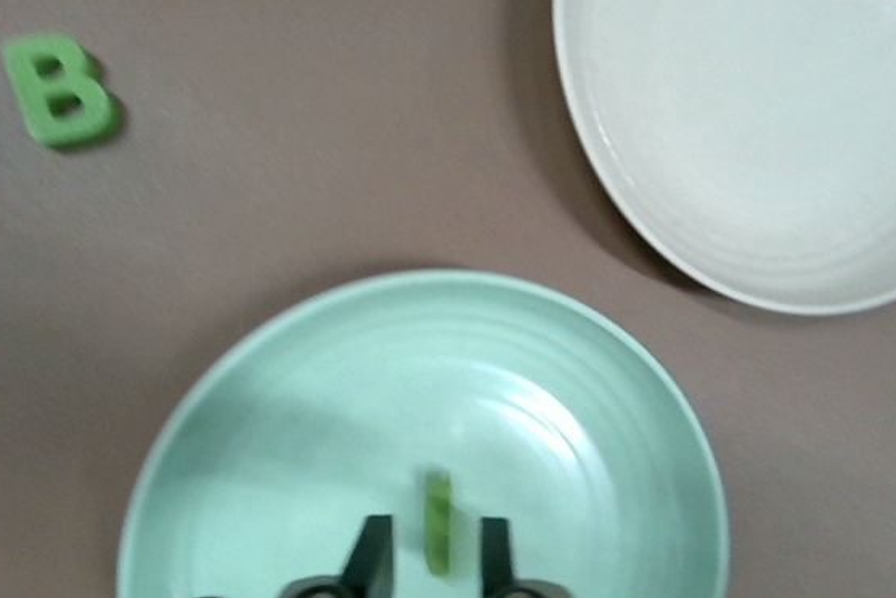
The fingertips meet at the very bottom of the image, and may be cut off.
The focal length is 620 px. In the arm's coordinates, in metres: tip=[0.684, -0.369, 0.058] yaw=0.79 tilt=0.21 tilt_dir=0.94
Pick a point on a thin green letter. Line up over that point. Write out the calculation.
Thin green letter: pixel (435, 520)
Going straight down, the gripper lands at: (413, 503)
Error right in the image ≈ 0.008 m
Error up in the image ≈ -0.004 m
Image right, in the arm's axes = (cos(yaw), sin(yaw)) = (cos(0.79), sin(0.79)) = (0.704, 0.710)
Image up, in the arm's axes = (-sin(yaw), cos(yaw)) = (-0.710, 0.704)
Move = error right × image right + error up × image up = 0.008 × (0.704, 0.710) + (-0.004) × (-0.710, 0.704) = (0.008, 0.003) m
Goal = tip + move = (0.684, -0.369) + (0.008, 0.003) = (0.692, -0.366) m
Length of the move = √(0.008² + 0.003²) = 0.009 m
Lined up to begin with (within 0.02 m)? 0.009 < 0.02, so yes
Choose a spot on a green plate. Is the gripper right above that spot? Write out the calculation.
Green plate: pixel (276, 410)
Going straight down, the gripper lands at: (413, 503)
Error right in the image ≈ -0.044 m
Error up in the image ≈ 0.036 m
Image right, in the arm's axes = (cos(yaw), sin(yaw)) = (cos(0.79), sin(0.79)) = (0.704, 0.710)
Image up, in the arm's axes = (-sin(yaw), cos(yaw)) = (-0.710, 0.704)
Move = error right × image right + error up × image up = -0.044 × (0.704, 0.710) + 0.036 × (-0.710, 0.704) = (-0.057, -0.006) m
Goal = tip + move = (0.684, -0.369) + (-0.057, -0.006) = (0.627, -0.375) m
Length of the move = √((-0.057)² + (-0.006)²) = 0.057 m
Lined up (within 0.02 m)? 0.057 ≥ 0.02, so no
